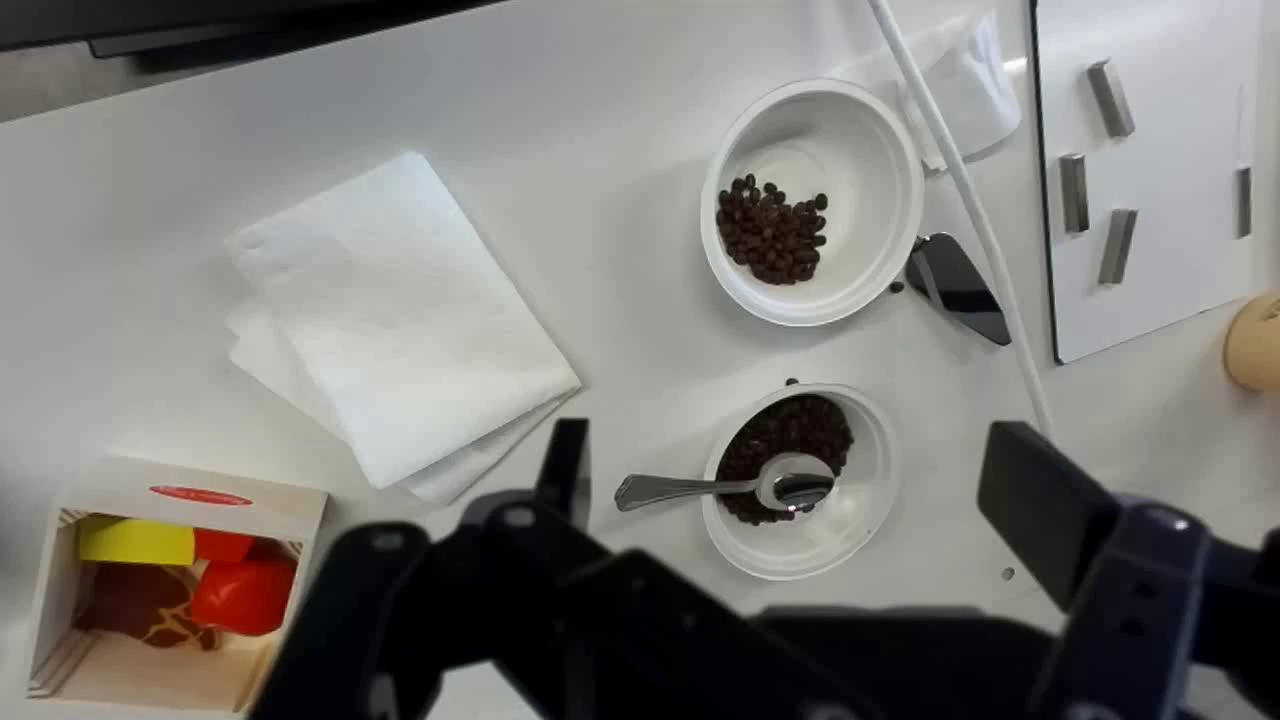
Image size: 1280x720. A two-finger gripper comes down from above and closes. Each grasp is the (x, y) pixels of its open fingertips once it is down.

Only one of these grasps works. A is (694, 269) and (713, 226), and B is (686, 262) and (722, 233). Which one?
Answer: B

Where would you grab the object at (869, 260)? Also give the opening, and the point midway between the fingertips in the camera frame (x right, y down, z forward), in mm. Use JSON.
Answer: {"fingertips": [[662, 213], [735, 218]], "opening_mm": 52, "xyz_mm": [36, -99, 497]}

